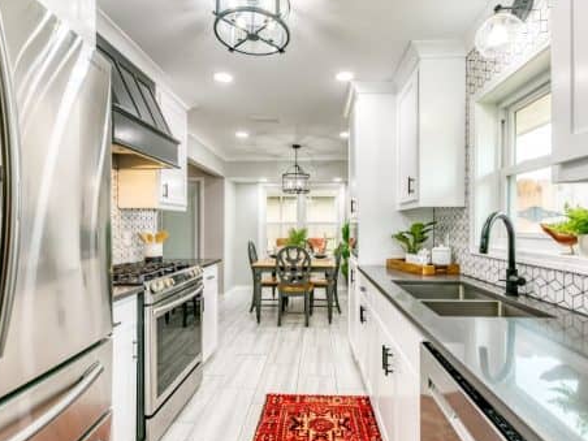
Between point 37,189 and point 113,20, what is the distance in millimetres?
1979

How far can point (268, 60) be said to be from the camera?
283 cm

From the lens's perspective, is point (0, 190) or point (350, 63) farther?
point (350, 63)

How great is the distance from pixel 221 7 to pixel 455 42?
164cm

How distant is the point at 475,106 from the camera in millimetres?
2335

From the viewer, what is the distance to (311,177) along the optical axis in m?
7.10

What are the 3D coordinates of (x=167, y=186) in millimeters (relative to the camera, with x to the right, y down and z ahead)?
(-1085, -288, 3206)

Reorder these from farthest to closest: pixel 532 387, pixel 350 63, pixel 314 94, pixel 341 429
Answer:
pixel 314 94
pixel 350 63
pixel 341 429
pixel 532 387

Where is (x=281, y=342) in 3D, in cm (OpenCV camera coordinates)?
(-12, 131, 385)

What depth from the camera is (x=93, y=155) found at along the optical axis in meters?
1.12

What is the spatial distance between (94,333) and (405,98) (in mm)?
2709

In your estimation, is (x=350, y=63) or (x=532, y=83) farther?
(x=350, y=63)

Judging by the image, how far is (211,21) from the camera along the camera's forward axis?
234 centimetres

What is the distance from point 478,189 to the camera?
232 cm

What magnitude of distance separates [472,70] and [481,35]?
2.69ft

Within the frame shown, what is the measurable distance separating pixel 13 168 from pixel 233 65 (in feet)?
8.20

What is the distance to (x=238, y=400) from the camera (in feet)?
8.52

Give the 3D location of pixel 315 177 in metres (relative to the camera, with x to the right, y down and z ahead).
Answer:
(0.44, -0.83, 7.09)

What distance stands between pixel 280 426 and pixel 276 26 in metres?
2.31

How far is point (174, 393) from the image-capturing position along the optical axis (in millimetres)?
2307

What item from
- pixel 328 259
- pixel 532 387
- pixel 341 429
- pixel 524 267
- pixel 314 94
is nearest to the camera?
pixel 532 387

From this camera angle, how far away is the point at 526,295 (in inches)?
65.8

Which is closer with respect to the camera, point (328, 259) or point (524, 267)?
point (524, 267)
